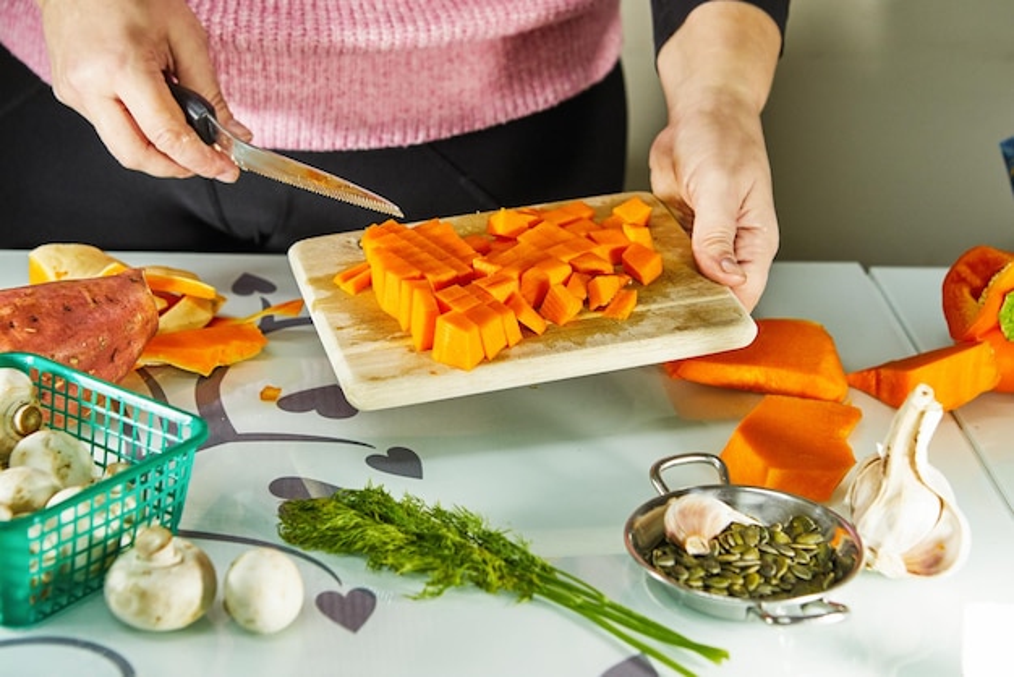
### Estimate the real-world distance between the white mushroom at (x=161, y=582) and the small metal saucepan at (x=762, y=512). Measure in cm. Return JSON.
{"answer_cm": 32.3}

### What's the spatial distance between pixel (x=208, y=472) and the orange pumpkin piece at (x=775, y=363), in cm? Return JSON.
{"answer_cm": 36.4}

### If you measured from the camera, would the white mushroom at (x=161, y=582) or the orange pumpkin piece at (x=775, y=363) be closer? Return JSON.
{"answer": "white mushroom"}

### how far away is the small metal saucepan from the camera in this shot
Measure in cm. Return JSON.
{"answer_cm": 108.7}

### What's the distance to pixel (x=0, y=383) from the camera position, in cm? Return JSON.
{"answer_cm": 108.3}

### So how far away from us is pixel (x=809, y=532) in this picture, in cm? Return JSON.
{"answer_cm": 106.5}

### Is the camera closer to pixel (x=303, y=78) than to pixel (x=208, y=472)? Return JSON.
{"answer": false}

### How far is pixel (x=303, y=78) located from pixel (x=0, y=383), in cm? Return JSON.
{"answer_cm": 41.9}

